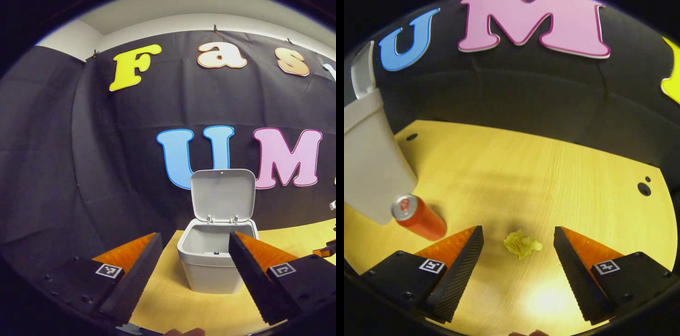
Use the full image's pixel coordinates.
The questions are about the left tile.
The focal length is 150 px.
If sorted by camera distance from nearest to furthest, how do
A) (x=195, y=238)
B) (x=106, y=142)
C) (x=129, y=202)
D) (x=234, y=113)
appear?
(x=195, y=238) → (x=234, y=113) → (x=106, y=142) → (x=129, y=202)

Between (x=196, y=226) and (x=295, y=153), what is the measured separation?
563 mm

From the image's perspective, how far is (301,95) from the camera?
0.403m

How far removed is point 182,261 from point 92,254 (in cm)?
59.8

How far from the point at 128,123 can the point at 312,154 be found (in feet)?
2.948

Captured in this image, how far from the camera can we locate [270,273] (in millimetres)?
50

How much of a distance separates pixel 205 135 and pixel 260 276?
2.000 ft

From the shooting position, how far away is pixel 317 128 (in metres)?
0.406

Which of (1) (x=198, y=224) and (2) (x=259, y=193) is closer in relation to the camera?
(1) (x=198, y=224)

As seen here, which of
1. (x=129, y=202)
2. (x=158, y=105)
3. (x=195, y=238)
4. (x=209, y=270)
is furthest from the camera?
(x=129, y=202)

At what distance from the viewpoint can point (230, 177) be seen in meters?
0.405

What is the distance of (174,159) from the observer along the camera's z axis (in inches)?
26.29

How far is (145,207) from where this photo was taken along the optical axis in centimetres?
79.8

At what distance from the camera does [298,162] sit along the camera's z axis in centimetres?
48.7

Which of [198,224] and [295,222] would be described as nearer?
[198,224]

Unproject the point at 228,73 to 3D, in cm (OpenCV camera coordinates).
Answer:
(24.5, -49.0, 50.5)

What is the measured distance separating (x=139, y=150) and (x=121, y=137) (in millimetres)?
121

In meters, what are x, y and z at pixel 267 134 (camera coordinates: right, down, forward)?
(0.419, -0.173, 0.524)

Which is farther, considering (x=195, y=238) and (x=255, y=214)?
(x=255, y=214)

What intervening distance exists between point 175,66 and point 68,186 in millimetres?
782

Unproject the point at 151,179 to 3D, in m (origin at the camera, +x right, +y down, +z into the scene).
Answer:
(-0.081, 0.066, 0.734)

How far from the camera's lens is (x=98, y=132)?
0.678 metres

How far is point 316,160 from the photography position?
44.1cm
